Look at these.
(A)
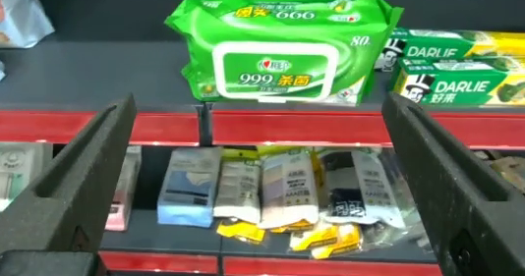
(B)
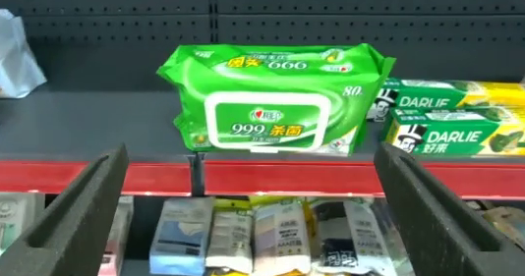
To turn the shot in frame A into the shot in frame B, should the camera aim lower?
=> no
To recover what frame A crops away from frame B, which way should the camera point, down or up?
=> up
